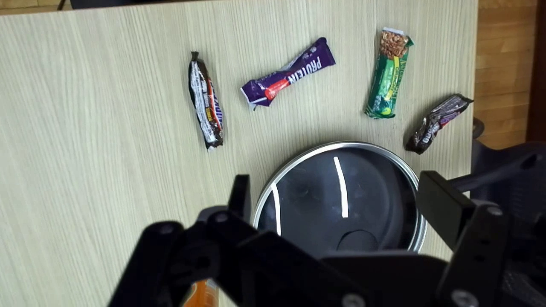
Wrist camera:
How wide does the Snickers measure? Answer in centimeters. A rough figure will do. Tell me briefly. My estimate is 3 cm.
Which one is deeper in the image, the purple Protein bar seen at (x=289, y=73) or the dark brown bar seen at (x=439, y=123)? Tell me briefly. Probably the dark brown bar.
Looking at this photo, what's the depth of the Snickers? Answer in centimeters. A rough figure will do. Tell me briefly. I'd estimate 44 cm.
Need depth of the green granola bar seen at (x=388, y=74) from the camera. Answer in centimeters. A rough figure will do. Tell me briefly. Approximately 47 cm.
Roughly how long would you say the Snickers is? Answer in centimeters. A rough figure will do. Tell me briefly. around 12 cm
